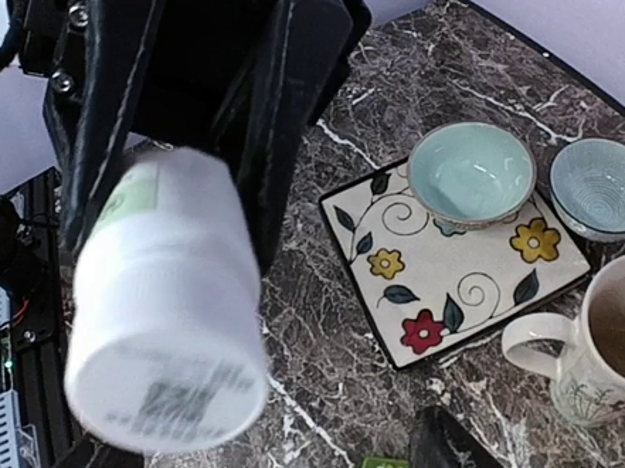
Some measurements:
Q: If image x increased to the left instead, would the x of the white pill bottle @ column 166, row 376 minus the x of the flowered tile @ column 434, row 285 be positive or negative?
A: positive
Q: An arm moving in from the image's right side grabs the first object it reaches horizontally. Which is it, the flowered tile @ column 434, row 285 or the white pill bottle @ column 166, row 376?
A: the flowered tile
